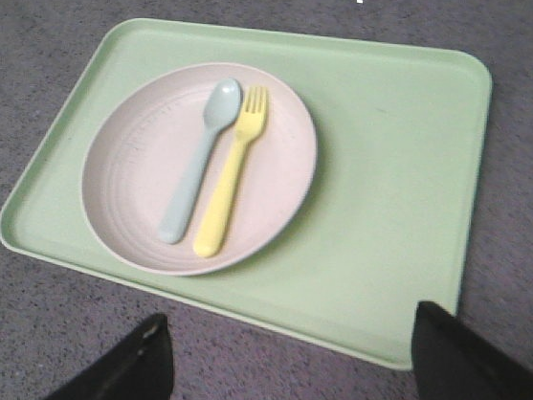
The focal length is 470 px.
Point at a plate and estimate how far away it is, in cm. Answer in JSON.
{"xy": [140, 153], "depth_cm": 43.3}
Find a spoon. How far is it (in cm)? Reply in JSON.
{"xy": [223, 105], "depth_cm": 42.9}
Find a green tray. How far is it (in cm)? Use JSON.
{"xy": [373, 244], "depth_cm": 35.2}
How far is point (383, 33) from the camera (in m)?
0.45
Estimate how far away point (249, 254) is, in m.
0.34
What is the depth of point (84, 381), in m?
0.08
